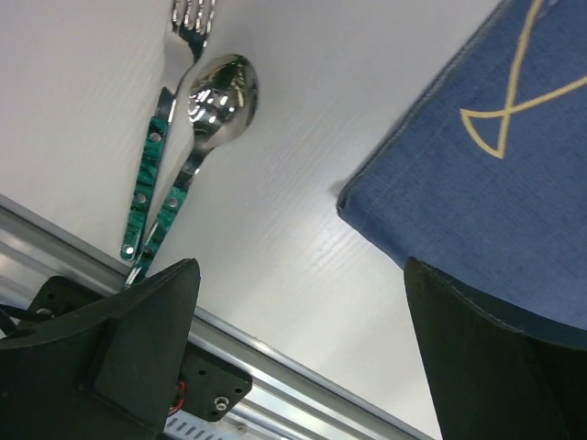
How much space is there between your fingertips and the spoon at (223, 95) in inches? about 4.7 inches
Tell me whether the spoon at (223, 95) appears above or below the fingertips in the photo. above
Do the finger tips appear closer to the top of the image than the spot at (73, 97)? no
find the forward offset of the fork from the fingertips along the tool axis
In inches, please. about 5.7 inches
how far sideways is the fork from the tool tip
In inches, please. 2.5 inches left
